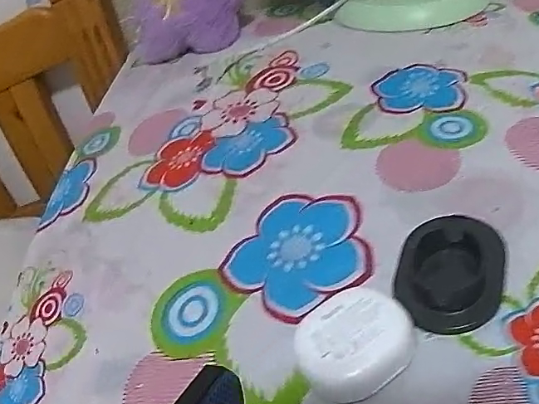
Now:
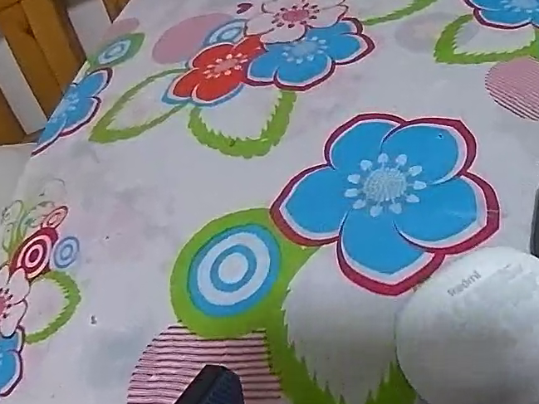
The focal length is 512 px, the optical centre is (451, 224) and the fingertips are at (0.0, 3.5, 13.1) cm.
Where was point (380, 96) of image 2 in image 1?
[297, 180]
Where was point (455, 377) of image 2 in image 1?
[326, 374]
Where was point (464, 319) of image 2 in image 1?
[330, 336]
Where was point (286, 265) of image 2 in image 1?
[229, 307]
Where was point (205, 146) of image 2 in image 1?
[171, 224]
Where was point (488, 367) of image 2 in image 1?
[344, 367]
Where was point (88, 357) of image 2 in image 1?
[93, 376]
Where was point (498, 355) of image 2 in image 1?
[350, 359]
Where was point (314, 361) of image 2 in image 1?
[244, 369]
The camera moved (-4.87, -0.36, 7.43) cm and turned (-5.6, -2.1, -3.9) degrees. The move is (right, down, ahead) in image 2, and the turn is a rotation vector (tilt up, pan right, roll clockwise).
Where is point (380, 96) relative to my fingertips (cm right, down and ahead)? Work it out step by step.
Same point in image 1: (297, 180)
Lens distortion: too large to triangulate
Depth ≈ 23.9 cm
Right of the camera ≈ -3.4 cm
Down from the camera ≈ -6.1 cm
From the fingertips = (right, down, depth) - fingertips = (-3.4, -6.1, 23.9) - (0.0, 3.5, 13.1) = (-3.4, -9.6, 10.8) cm
Is that point where the fingertips would close? no
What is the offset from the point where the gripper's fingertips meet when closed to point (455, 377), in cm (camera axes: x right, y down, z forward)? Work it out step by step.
Same point in image 1: (326, 374)
Lens distortion: too large to triangulate
Depth ≈ 12.9 cm
Right of the camera = (x - centre x) × depth / focal length = (455 - 451) × 12.9 / 512 = 0.1 cm
Down from the camera = (y - centre y) × depth / focal length = (377 - 224) × 12.9 / 512 = 3.9 cm
From the fingertips = (right, down, depth) - fingertips = (0.1, 3.9, 12.9) - (0.0, 3.5, 13.1) = (0.1, 0.4, -0.2) cm
Is that point where the fingertips would close? yes
